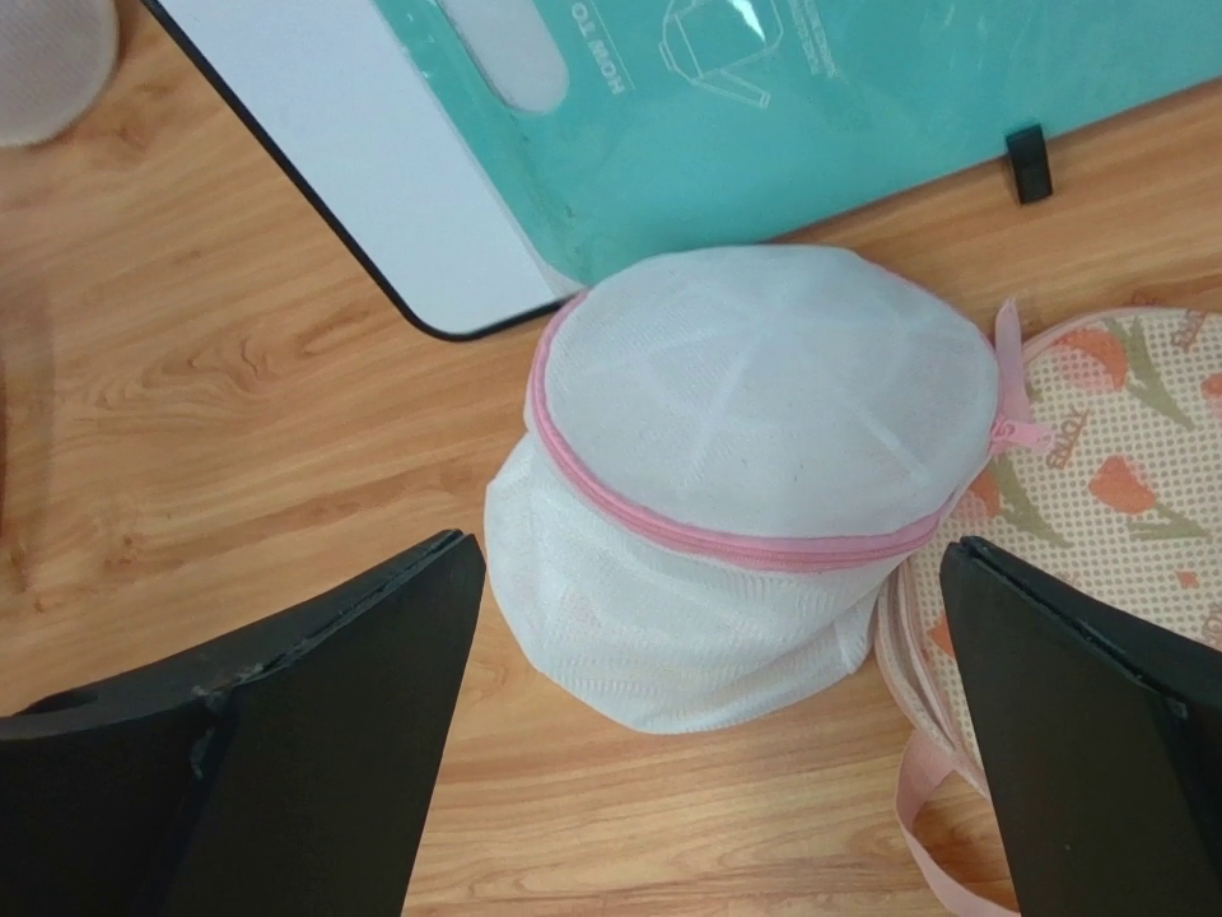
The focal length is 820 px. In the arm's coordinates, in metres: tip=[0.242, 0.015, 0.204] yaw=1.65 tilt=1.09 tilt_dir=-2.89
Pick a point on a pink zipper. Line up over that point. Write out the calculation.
Pink zipper: at (747, 544)
Where the gripper would land: (808, 570)
Error right in the image ≈ -0.015 m
Error up in the image ≈ 0.007 m
Image right, in the arm's axes = (cos(yaw), sin(yaw)) = (cos(1.65), sin(1.65)) = (-0.079, 0.997)
Image up, in the arm's axes = (-sin(yaw), cos(yaw)) = (-0.997, -0.079)
Move = error right × image right + error up × image up = -0.015 × (-0.079, 0.997) + 0.007 × (-0.997, -0.079) = (-0.006, -0.016) m
Target = tip + move = (0.242, 0.015) + (-0.006, -0.016) = (0.236, -0.001) m
Distance to move = √((-0.006)² + (-0.016)²) = 0.017 m
Lined up to begin with (within 0.02 m)? 0.017 < 0.02, so yes
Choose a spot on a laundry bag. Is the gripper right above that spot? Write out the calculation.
Laundry bag: at (747, 420)
Where the gripper would land: (808, 570)
Error right in the image ≈ -0.019 m
Error up in the image ≈ 0.045 m
Image right, in the arm's axes = (cos(yaw), sin(yaw)) = (cos(1.65), sin(1.65)) = (-0.079, 0.997)
Image up, in the arm's axes = (-sin(yaw), cos(yaw)) = (-0.997, -0.079)
Move = error right × image right + error up × image up = -0.019 × (-0.079, 0.997) + 0.045 × (-0.997, -0.079) = (-0.043, -0.022) m
Target = tip + move = (0.242, 0.015) + (-0.043, -0.022) = (0.199, -0.007) m
Distance to move = √((-0.043)² + (-0.022)²) = 0.048 m
Lined up (within 0.02 m)? 0.048 ≥ 0.02, so no
